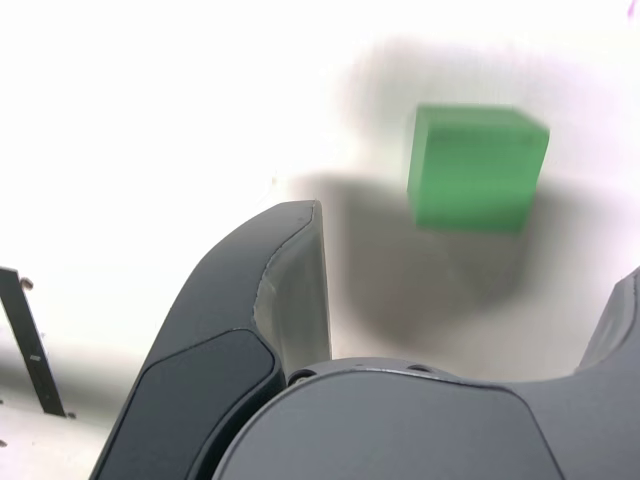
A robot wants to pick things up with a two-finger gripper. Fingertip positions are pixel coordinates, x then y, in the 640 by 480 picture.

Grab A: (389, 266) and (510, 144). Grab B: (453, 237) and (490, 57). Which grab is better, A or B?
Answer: B

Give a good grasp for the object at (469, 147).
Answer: [[459, 238], [470, 53]]

